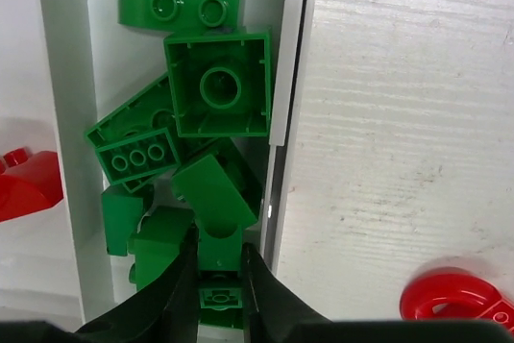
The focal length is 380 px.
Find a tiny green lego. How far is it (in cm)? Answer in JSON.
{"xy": [219, 66], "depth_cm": 11.7}
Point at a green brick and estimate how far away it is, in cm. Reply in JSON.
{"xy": [217, 182], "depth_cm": 13.8}
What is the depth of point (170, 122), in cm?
14.3
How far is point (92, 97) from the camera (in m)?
0.159
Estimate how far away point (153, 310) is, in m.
0.083
